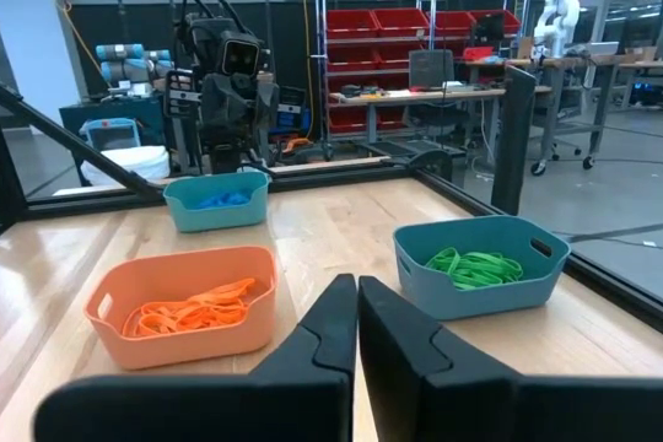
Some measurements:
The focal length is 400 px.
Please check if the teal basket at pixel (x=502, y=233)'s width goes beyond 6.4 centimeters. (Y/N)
Y
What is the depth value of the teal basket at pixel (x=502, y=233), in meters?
About 0.442 meters
